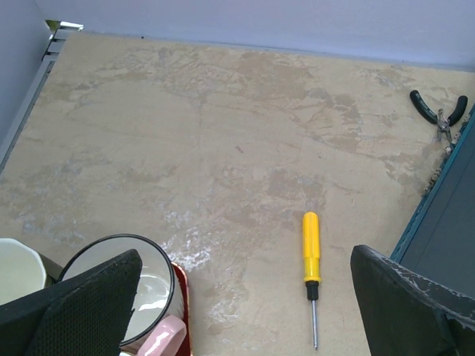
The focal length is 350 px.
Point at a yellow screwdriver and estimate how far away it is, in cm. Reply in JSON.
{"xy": [311, 232], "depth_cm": 38.6}
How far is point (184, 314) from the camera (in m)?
0.34
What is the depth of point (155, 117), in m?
0.46
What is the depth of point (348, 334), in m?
0.35
